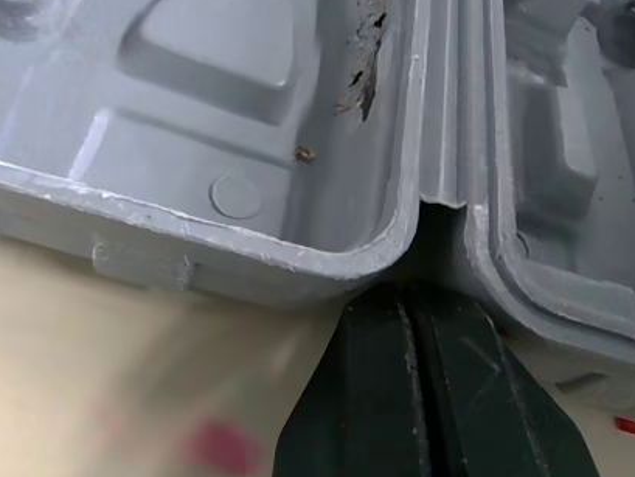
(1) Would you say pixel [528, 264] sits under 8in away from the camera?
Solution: yes
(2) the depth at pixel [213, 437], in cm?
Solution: Roughly 8.6cm from the viewpoint.
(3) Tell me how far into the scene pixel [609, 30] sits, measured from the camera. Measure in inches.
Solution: I'd estimate 6.6in.
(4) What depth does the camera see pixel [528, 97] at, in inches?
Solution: Depth: 5.5in.
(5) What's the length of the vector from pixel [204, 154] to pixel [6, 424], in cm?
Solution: Roughly 5.0cm.
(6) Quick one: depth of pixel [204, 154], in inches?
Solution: The camera is 4.1in from pixel [204, 154].
